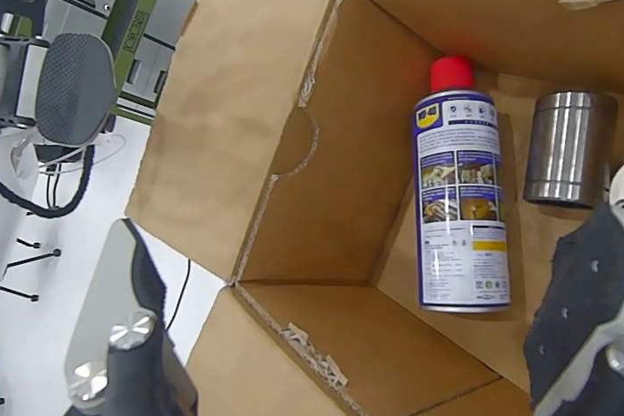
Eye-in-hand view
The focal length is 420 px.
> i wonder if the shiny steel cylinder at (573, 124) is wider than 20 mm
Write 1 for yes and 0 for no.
1
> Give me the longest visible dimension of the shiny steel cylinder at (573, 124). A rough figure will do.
74 mm
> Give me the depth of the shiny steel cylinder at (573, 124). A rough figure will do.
263 mm
